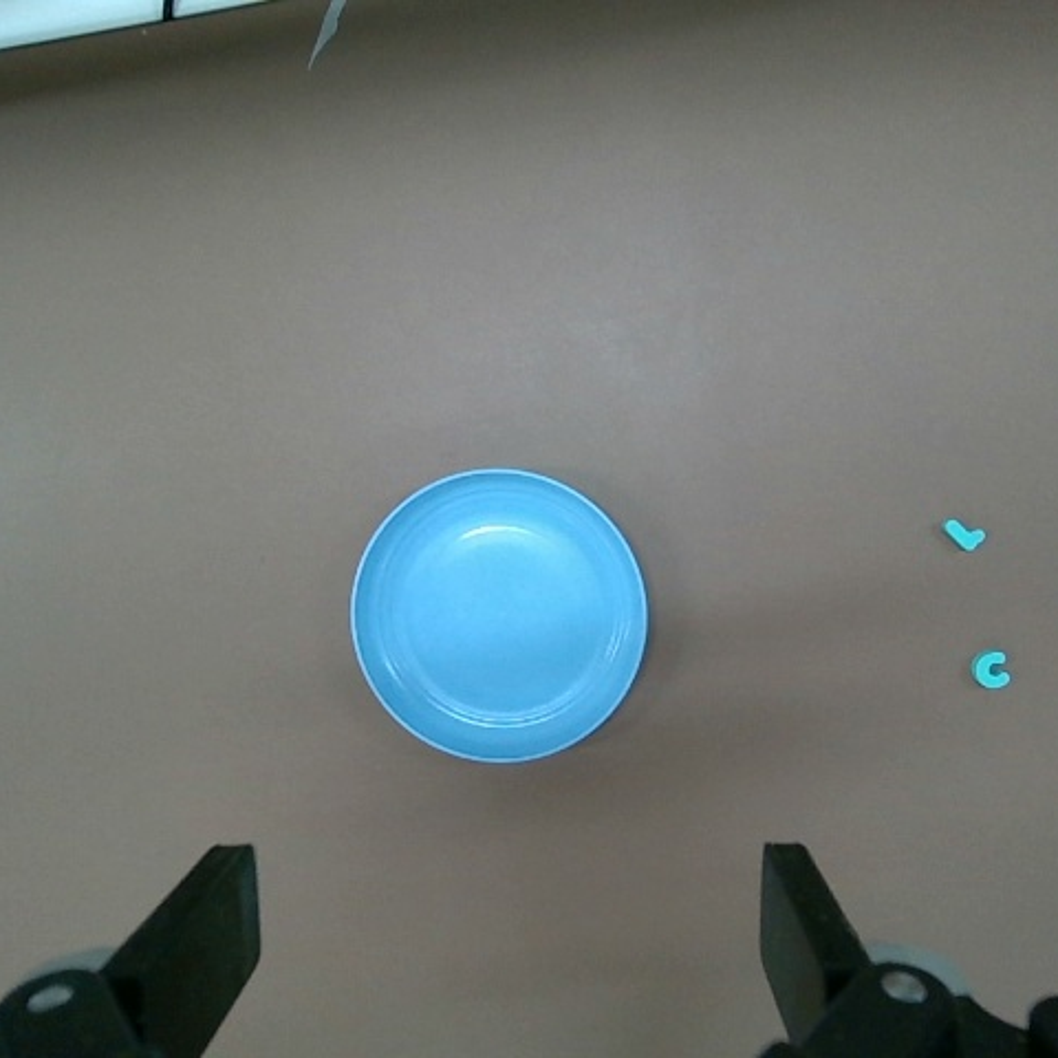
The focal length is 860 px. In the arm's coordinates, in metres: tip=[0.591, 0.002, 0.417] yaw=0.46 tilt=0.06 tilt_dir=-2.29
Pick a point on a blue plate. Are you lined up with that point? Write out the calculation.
Blue plate: pixel (499, 585)
Going straight down, the gripper lands at: (586, 561)
Offset right in the picture ≈ -0.060 m
Offset up in the picture ≈ -0.015 m
Picture right, in the arm's axes = (cos(yaw), sin(yaw)) = (cos(0.46), sin(0.46)) = (0.896, 0.444)
Picture up, in the arm's axes = (-sin(yaw), cos(yaw)) = (-0.444, 0.896)
Move = offset right × picture right + offset up × picture up = -0.060 × (0.896, 0.444) + (-0.015) × (-0.444, 0.896) = (-0.047, -0.040) m
Target = tip + move = (0.591, 0.002) + (-0.047, -0.040) = (0.544, -0.038) m
Length of the move = √((-0.047)² + (-0.040)²) = 0.062 m
Lined up (within 0.02 m)? 0.062 ≥ 0.02, so no
